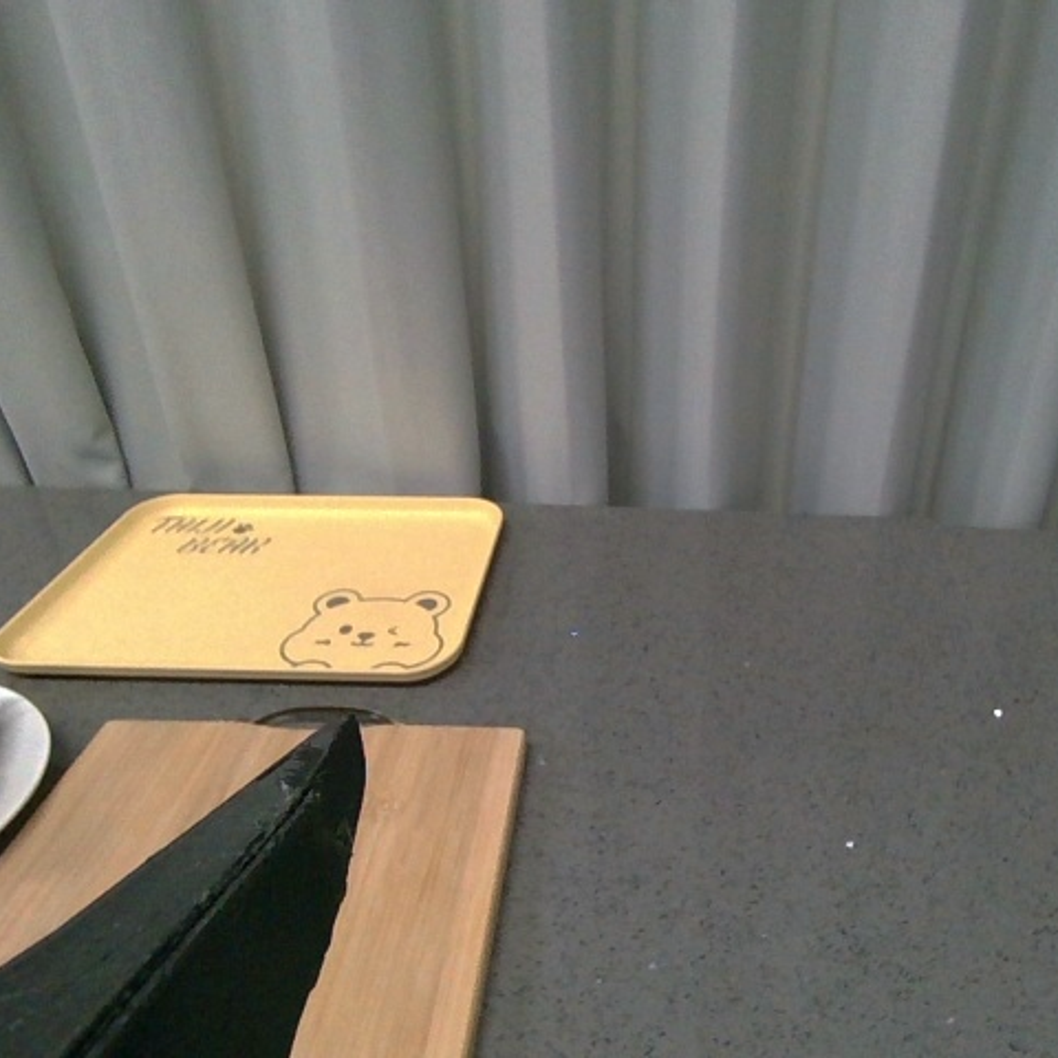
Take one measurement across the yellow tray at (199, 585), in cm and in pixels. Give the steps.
Physical size ≈ 31.3 cm
Edges: (50, 584), (480, 591)
Apparent size = √((480 − 50)² + (591 − 584)²) = 430 px
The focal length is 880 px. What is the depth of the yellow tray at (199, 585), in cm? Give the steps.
Depth = focal length × physical size / apparent size = 880 × 31.3 / 430 = 64.1 cm
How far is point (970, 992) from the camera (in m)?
0.369
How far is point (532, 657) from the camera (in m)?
0.569
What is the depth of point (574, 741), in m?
0.500
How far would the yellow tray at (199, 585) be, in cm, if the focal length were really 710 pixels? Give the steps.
Depth = focal length × physical size / apparent size = 710 × 31.3 / 430 = 51.7 cm
